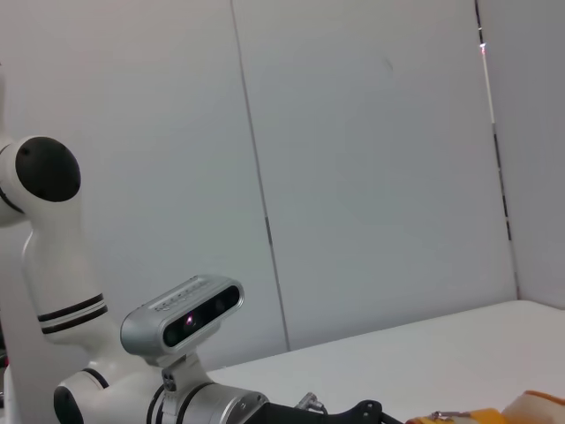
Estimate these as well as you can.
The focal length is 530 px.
Need to know if the point at (328,365) is further from the camera than the point at (429,147). Write 1 for yes and 0 for no.
0
Need to know if the point at (457,358) is further from the camera than the point at (161,288). Write 1 for yes and 0 for no.
0
From this vantage point, how far off is the point at (301,238)?
About 91.0 centimetres.
How far away does the point at (444,305) sit from the point where this was shot?
About 95.5 centimetres.
